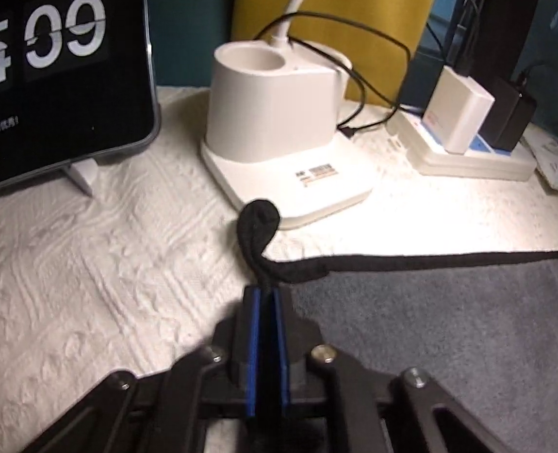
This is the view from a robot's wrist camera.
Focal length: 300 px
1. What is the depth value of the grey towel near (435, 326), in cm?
12.4 centimetres
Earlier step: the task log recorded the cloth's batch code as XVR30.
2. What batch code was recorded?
XVR30
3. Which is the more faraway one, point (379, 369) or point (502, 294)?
point (502, 294)
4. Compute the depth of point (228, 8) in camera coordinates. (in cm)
18.4 centimetres
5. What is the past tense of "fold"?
Folded
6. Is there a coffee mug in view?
No, there is no coffee mug in view.
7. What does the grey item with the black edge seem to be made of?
It seems to be made of soft fabric.
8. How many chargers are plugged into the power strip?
Two chargers
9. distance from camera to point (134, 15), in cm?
13.5 centimetres
